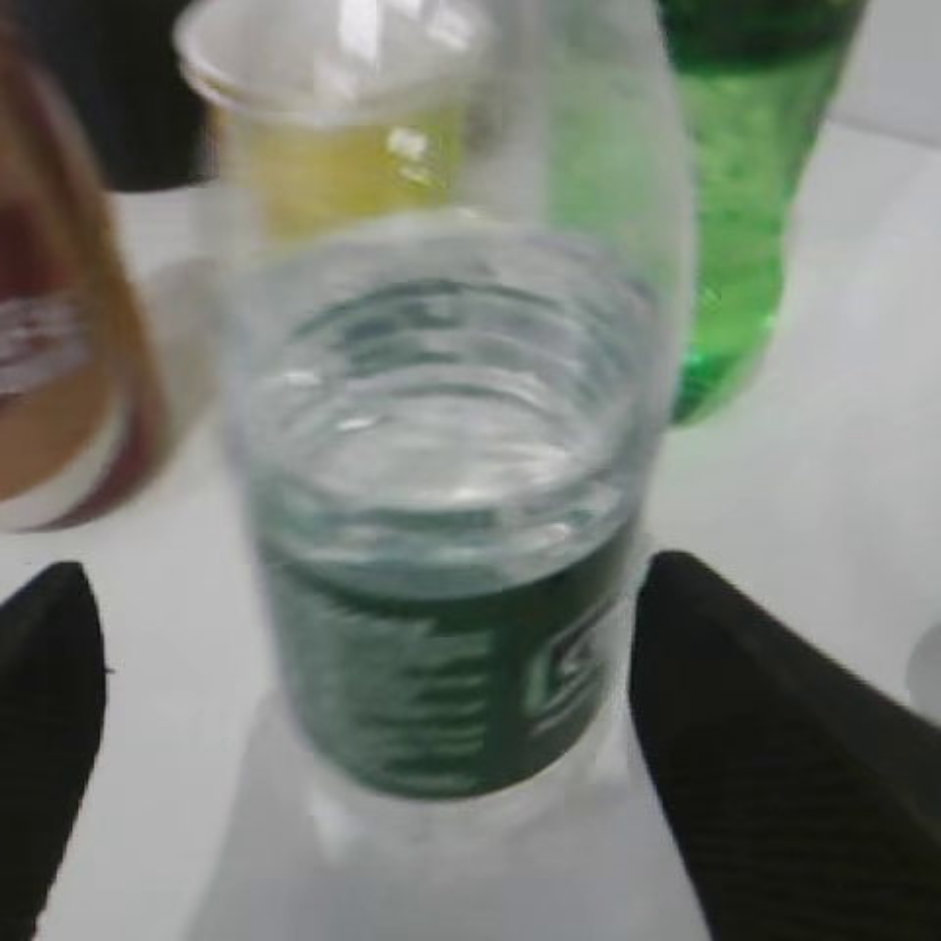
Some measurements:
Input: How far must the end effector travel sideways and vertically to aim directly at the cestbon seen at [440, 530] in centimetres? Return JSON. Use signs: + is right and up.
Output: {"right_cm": 0.7, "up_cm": 2.0}
